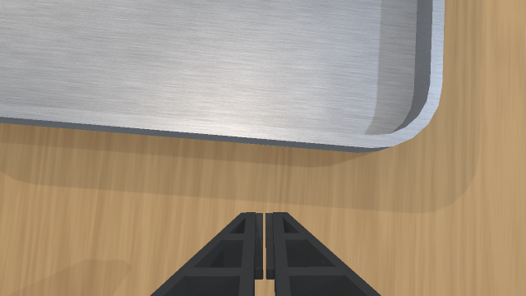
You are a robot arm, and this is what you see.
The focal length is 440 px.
Q: Say how far the tool tip is from the point at [329, 67]. Answer in a sentence.
A: The gap from the gripper tips to the point at [329, 67] is around 3.4 inches.
Q: In the wrist image, what vertical offset does the point at [93, 90] have from the end effector's pointing axis? Answer in a sentence.
A: The TCP, moving up or down in the tool frame to center on the point at [93, 90], needs to go 1.0 inches up.
Q: Which direction along each gripper axis, and how far, to get the fingertips on the point at [87, 236]? Answer in a sentence.
A: In gripper coordinates, the offset from the fingertips to the point at [87, 236] is 3.0 inches left, 1.2 inches down and 1.2 inches forward.
